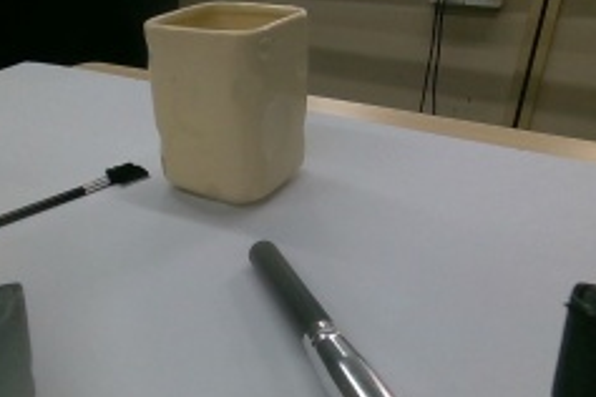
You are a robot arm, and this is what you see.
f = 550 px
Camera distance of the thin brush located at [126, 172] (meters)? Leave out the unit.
0.40

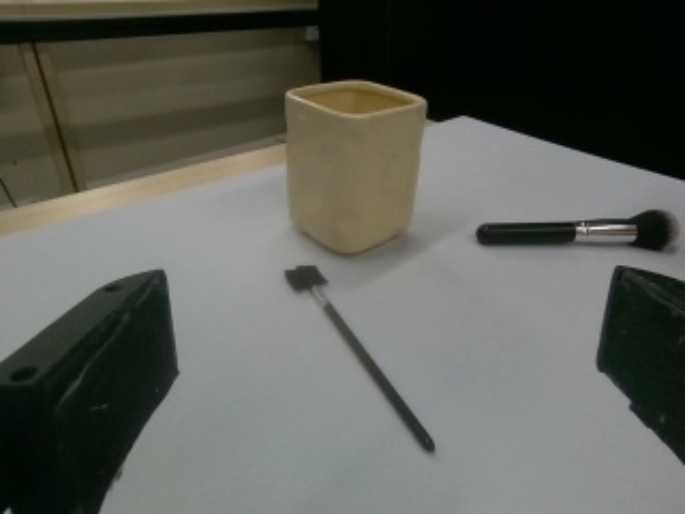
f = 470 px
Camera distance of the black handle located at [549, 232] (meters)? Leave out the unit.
0.37

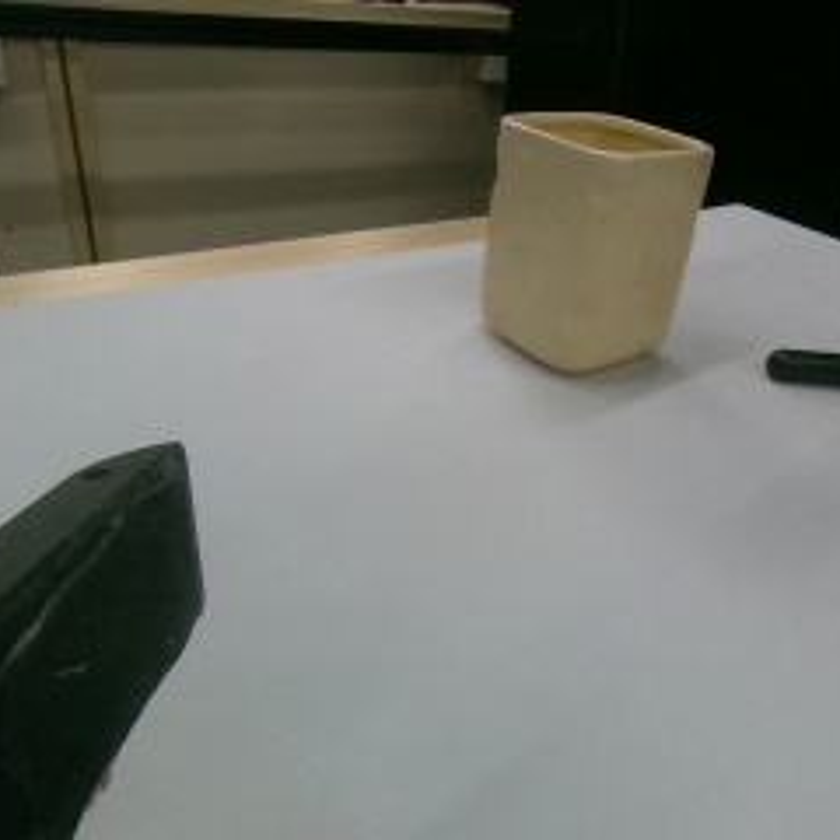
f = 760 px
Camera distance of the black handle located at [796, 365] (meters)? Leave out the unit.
0.39

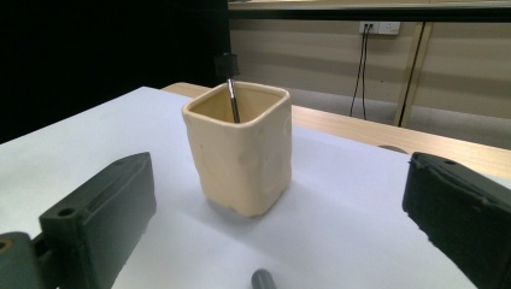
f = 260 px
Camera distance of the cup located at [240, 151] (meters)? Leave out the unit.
0.21

